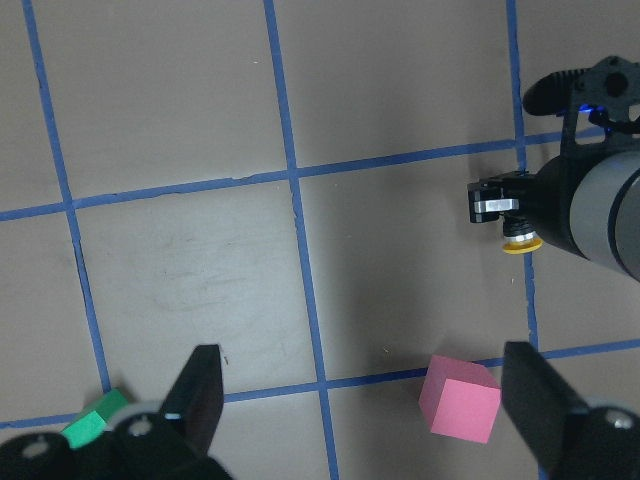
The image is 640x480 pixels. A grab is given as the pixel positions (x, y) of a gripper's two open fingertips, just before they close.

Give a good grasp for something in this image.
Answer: [[422, 420], [492, 370]]

